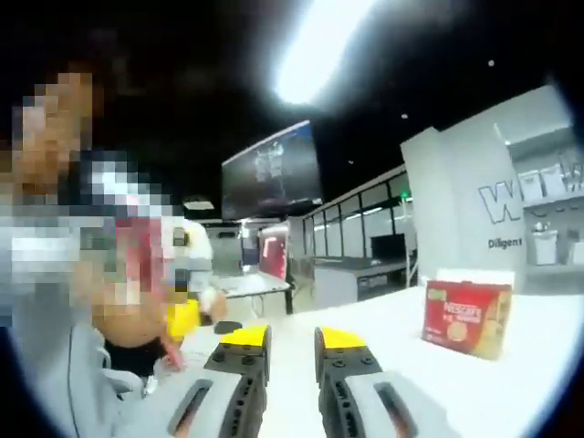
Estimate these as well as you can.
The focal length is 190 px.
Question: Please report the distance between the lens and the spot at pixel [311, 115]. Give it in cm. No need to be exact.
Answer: Around 204 cm.

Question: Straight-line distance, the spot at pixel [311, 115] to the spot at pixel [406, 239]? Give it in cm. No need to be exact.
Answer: About 198 cm.

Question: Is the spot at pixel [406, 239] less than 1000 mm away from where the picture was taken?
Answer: no

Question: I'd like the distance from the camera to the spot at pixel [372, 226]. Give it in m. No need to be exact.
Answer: I'd say 4.13 m.

